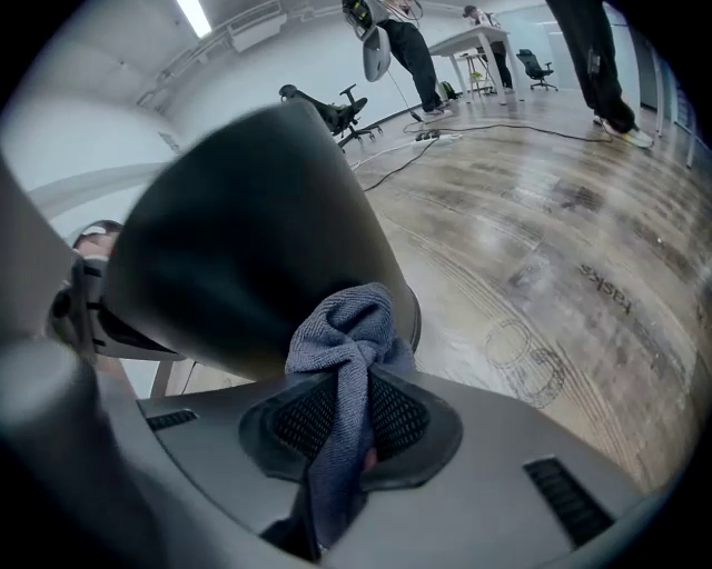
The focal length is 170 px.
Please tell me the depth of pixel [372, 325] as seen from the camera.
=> 11.3 centimeters
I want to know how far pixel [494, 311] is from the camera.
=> 17.6 centimeters
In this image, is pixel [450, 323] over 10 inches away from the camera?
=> nope
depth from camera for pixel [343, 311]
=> 10.6 centimeters
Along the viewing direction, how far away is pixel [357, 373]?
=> 9.4 centimeters
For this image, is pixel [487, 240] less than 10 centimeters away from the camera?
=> nope
